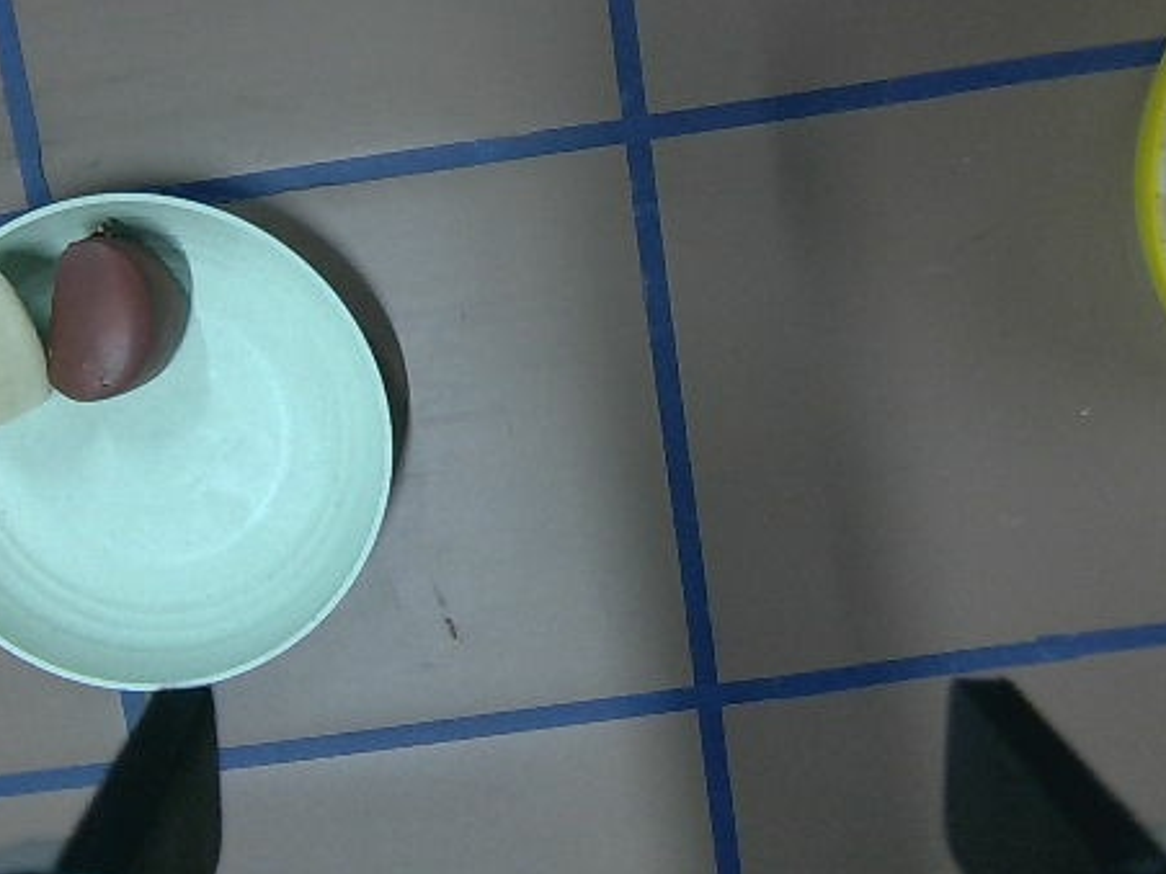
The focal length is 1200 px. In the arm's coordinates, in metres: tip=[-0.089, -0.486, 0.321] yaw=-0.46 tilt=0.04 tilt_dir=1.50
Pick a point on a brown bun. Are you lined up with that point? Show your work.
Brown bun: at (109, 313)
Going straight down, the gripper lands at: (531, 365)
Error right in the picture ≈ -0.159 m
Error up in the picture ≈ 0.028 m
Picture right, in the arm's axes = (cos(yaw), sin(yaw)) = (cos(-0.46), sin(-0.46)) = (0.896, -0.444)
Picture up, in the arm's axes = (-sin(yaw), cos(yaw)) = (0.444, 0.896)
Move = error right × picture right + error up × picture up = -0.159 × (0.896, -0.444) + 0.028 × (0.444, 0.896) = (-0.130, 0.096) m
New position = tip + move = (-0.089, -0.486) + (-0.130, 0.096) = (-0.219, -0.390) m
Distance to move = √((-0.130)² + 0.096²) = 0.162 m
Lined up (within 0.02 m)? 0.162 ≥ 0.02, so no
